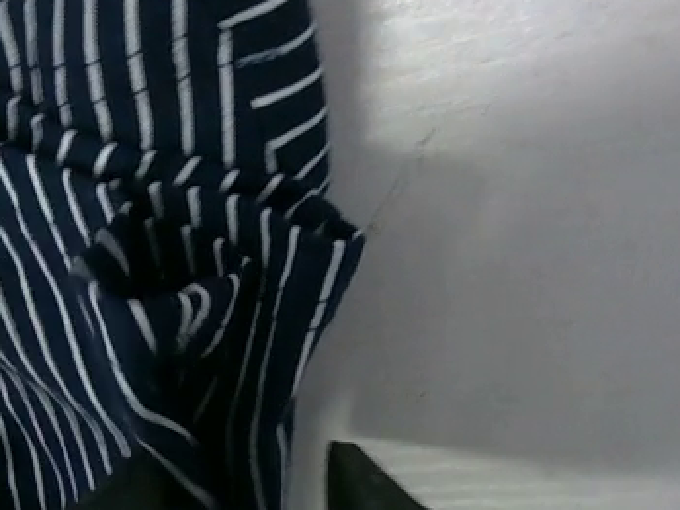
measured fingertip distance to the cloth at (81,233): 4.9 cm.
